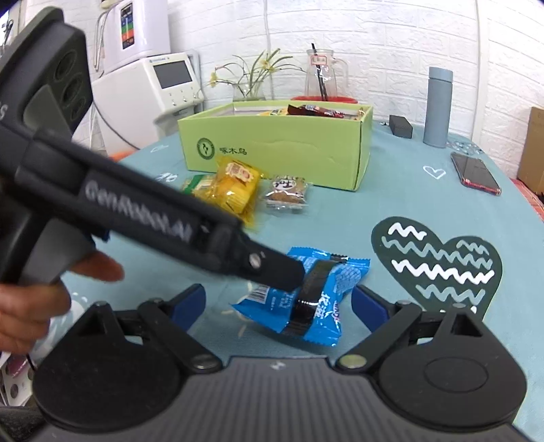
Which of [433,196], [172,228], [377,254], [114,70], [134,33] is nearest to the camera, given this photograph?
[172,228]

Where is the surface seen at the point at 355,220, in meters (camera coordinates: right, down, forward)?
(0.080, -0.006, 0.261)

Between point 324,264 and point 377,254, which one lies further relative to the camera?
point 377,254

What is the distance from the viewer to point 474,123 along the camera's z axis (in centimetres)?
55.8

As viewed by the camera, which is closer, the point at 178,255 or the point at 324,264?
the point at 178,255

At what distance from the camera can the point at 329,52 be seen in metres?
0.561

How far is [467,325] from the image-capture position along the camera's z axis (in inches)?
2.67

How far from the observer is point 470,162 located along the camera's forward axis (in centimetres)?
38.0

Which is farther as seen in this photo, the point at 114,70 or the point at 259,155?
the point at 114,70

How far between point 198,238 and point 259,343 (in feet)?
0.361

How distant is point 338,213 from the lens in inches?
10.79

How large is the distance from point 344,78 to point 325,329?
2.216 feet

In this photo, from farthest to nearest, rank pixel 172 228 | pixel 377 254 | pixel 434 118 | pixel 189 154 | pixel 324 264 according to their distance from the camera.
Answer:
1. pixel 434 118
2. pixel 189 154
3. pixel 377 254
4. pixel 324 264
5. pixel 172 228

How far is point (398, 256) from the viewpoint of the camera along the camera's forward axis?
0.689 feet

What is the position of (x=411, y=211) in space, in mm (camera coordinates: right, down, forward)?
(153, -17, 268)

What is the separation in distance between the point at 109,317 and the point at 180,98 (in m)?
0.873

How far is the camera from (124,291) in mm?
193

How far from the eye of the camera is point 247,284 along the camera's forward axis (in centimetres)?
19.9

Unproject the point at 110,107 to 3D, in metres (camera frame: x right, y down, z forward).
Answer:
(-0.670, -0.470, 0.757)

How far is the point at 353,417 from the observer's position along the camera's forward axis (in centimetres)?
3.7

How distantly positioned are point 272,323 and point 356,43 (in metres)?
0.778

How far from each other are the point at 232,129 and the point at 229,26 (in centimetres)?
67.1

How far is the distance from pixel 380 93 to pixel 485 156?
1.188ft
